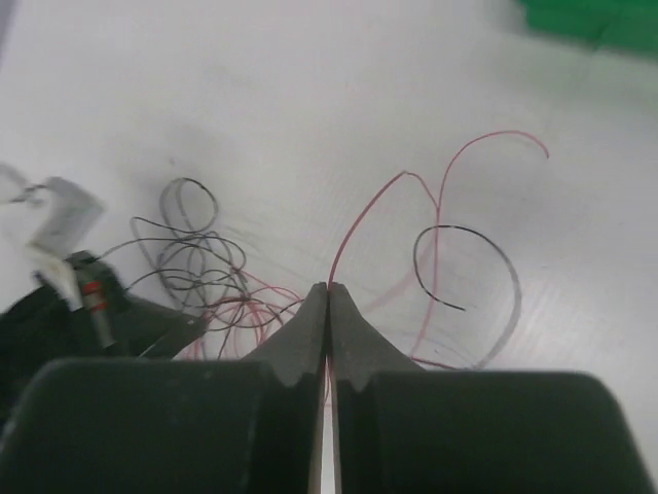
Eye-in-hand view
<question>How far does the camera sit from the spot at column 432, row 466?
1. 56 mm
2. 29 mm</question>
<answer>2. 29 mm</answer>
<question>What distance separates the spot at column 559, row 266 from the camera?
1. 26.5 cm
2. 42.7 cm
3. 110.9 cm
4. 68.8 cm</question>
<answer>1. 26.5 cm</answer>
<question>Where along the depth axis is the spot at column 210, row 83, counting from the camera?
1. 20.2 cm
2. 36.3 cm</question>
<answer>2. 36.3 cm</answer>
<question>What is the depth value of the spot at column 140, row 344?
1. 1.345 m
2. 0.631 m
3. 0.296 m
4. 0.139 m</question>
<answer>3. 0.296 m</answer>
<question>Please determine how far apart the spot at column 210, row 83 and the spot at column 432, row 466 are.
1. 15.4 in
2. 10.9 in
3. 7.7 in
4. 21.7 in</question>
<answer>1. 15.4 in</answer>
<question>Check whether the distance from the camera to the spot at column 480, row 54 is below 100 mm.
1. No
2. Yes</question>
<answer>1. No</answer>
